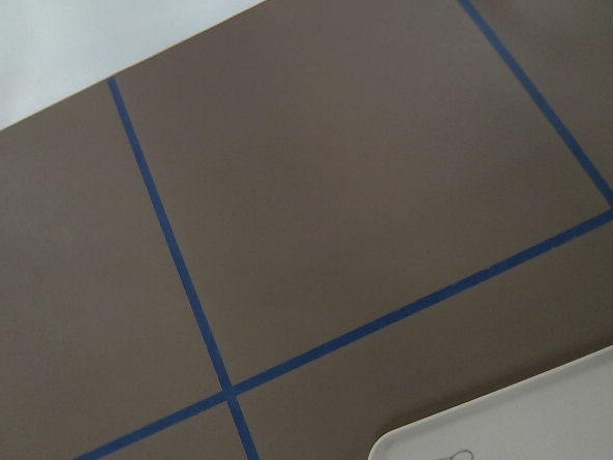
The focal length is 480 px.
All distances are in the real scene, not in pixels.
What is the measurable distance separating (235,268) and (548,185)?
314 mm

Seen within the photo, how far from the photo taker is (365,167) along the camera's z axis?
1.621 feet

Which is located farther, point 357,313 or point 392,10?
point 392,10

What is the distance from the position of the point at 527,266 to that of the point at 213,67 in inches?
15.64

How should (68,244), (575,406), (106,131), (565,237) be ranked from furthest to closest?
(106,131)
(68,244)
(565,237)
(575,406)

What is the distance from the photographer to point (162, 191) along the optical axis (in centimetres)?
52.0

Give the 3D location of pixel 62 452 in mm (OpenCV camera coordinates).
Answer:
(-235, 215, 455)

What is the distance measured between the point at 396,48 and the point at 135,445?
0.484 m

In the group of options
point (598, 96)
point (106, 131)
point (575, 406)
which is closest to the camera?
point (575, 406)

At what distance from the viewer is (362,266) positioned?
465 mm

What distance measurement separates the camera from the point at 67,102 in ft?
1.880

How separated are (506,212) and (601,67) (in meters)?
0.183

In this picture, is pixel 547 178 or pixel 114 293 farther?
pixel 114 293

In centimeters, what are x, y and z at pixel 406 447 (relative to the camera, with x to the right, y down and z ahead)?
(8.6, 18.7, 41.3)

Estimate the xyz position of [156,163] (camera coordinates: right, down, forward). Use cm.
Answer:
(-16.6, -7.3, 53.1)

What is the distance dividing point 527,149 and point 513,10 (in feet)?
0.535

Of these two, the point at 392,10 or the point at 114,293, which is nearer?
the point at 114,293

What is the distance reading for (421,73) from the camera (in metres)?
0.515

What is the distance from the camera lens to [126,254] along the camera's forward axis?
0.505 m

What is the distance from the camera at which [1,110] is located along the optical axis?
2.340ft

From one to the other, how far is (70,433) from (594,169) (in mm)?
564

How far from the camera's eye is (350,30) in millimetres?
544

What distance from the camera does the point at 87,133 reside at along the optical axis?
0.556 m
